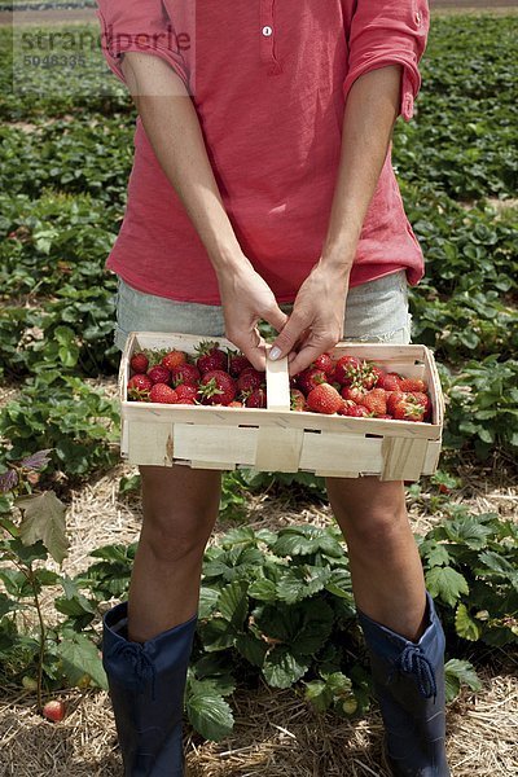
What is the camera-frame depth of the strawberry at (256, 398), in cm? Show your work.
Edge pixels: (245, 399), (266, 399)
True size across the view: about 3.9 cm
Size in pixels = 266 - 245 = 21 px
Focal length: about 930 px
Distance = focal length * true size / size in pixels = 930 * 3.9 / 21 = 172.7 cm
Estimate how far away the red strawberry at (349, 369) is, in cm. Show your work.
Edge pixels: (347, 355), (347, 385)
True size across the view: about 5.7 cm
Size in pixels = 385 - 355 = 30 px
Distance = focal length * true size / size in pixels = 930 * 5.7 / 30 = 176.7 cm
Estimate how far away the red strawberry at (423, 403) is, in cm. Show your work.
Edge pixels: (414, 391), (427, 419)
True size across the view: about 5.7 cm
Size in pixels = sqrt((427 - 414)^2 + (419 - 391)^2) = 31 px
Distance = focal length * true size / size in pixels = 930 * 5.7 / 31 = 171.0 cm
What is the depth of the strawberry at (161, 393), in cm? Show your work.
Edge pixels: (149, 395), (177, 395)
True size across the view: about 5.3 cm
Size in pixels = 177 - 149 = 28 px
Distance = focal length * true size / size in pixels = 930 * 5.3 / 28 = 176.0 cm
